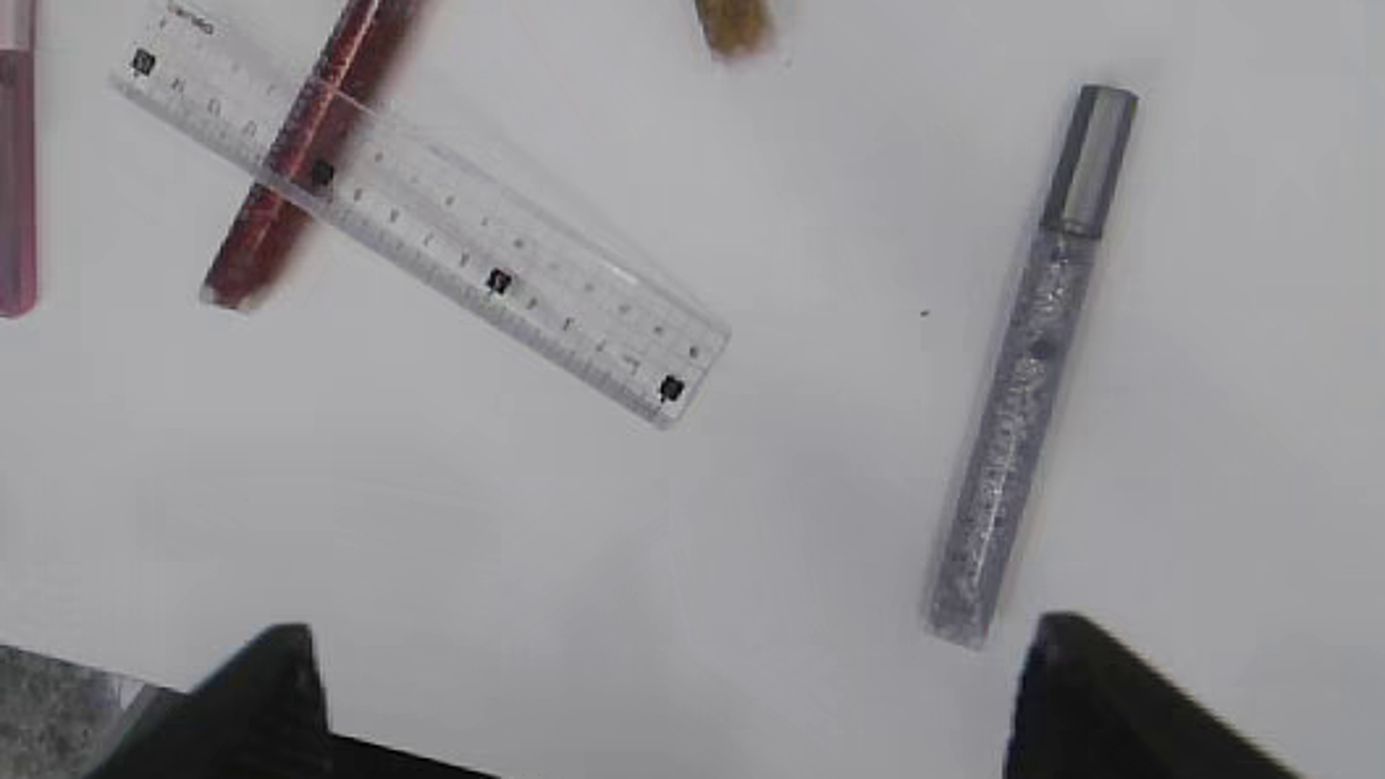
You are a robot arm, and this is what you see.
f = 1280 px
Operator: how long is the silver glitter glue at (1029, 363)
A. 3 inches
B. 5 inches
Robot: B.
Operator: What's the as-the-crow-flies distance from the red glue at (347, 64) to the silver glitter glue at (1029, 363)?
A. 3 inches
B. 15 inches
C. 7 inches
Robot: C.
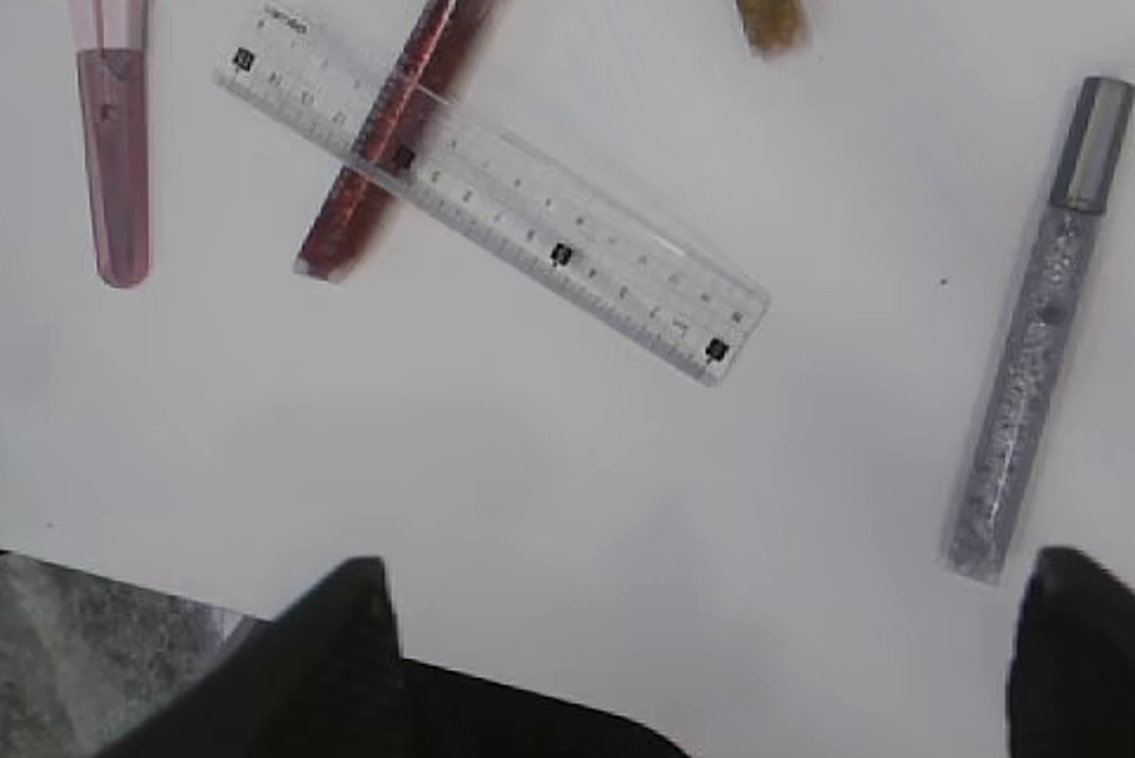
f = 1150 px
Operator: how long is the silver glue pen at (1037, 331)
A. 10 inches
B. 5 inches
C. 21 inches
Robot: B.
Operator: What's the as-the-crow-flies distance from the silver glue pen at (1037, 331) to the red glue pen at (418, 57)?
A. 7 inches
B. 3 inches
Robot: A.
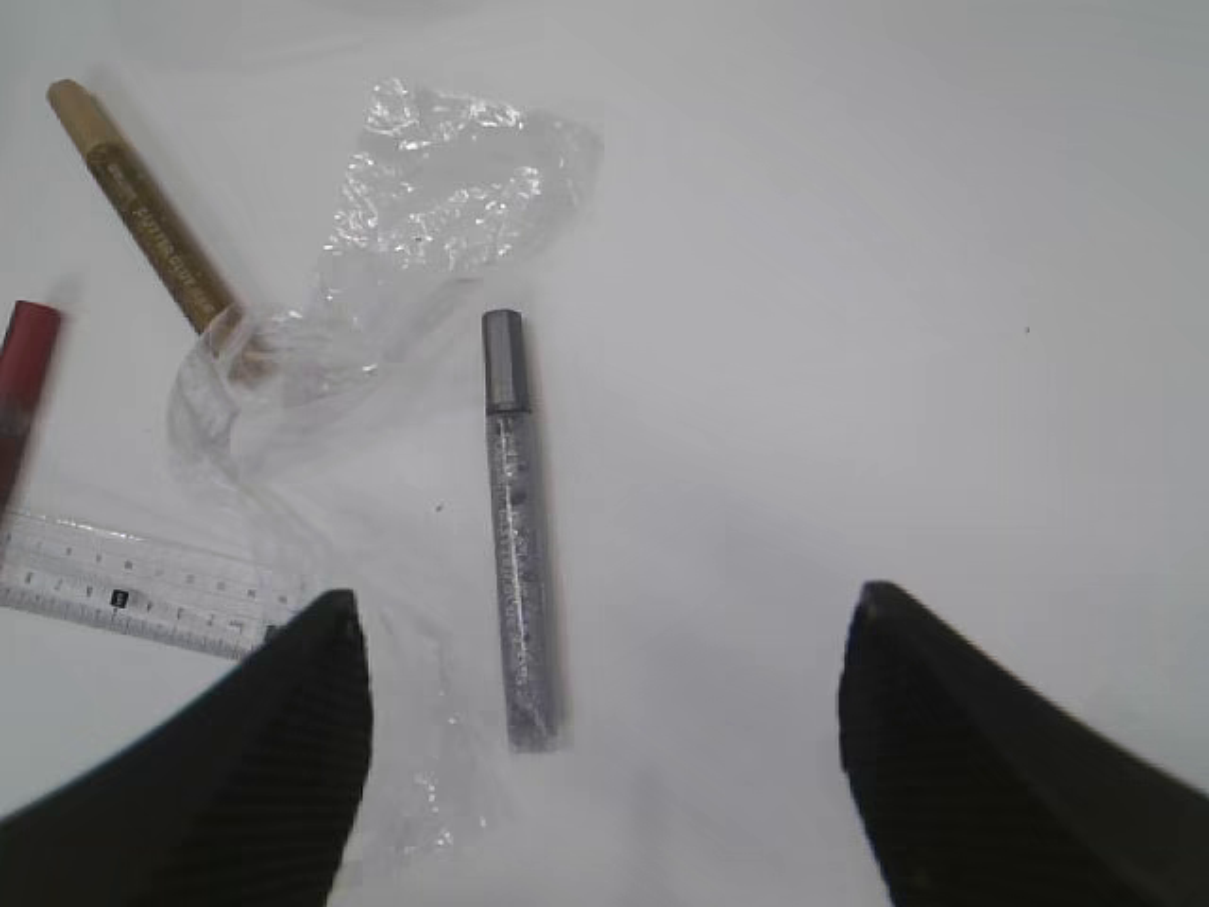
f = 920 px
Operator: What's the as-the-crow-flies distance from the gold glue pen at (142, 199) to the ruler at (133, 586)?
A. 22 inches
B. 2 inches
C. 10 inches
D. 5 inches
Robot: D.
